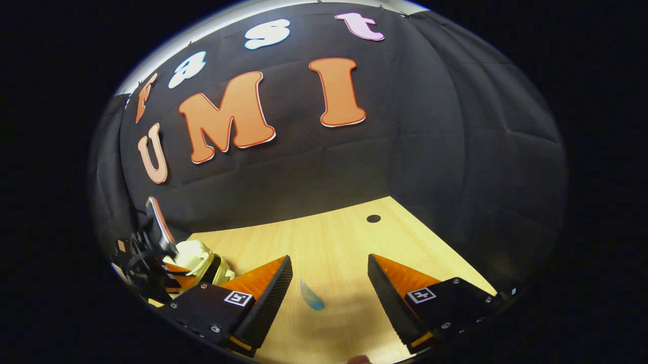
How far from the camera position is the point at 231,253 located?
0.512 m

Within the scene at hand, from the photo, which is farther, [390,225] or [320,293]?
[390,225]

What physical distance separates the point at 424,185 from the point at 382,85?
0.496m

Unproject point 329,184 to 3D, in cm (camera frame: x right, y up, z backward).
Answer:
(2.1, 0.8, -63.5)

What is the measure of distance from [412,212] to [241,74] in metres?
0.962

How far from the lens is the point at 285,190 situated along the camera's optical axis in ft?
2.028

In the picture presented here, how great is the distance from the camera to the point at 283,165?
1.852 ft

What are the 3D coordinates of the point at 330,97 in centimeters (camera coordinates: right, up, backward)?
(1.9, 33.8, -46.6)

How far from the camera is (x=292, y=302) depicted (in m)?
0.293

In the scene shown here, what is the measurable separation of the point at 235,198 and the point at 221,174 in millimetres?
127

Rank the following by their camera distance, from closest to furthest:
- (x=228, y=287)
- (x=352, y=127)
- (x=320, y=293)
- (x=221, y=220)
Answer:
(x=228, y=287) → (x=320, y=293) → (x=352, y=127) → (x=221, y=220)

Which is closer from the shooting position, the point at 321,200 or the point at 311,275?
the point at 311,275

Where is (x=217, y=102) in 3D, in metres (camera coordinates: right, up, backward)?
(-0.372, 0.330, -0.399)

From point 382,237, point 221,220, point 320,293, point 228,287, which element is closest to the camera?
point 228,287

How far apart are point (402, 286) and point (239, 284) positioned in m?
0.115

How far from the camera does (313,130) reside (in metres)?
0.519

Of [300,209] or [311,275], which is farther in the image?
[300,209]

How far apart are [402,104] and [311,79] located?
0.356m

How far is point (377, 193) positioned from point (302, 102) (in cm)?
52.0

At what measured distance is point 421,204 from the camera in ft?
2.120

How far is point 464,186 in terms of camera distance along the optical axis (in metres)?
0.483

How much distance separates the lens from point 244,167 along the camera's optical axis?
540 mm

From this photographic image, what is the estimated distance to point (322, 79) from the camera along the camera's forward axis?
0.429 meters
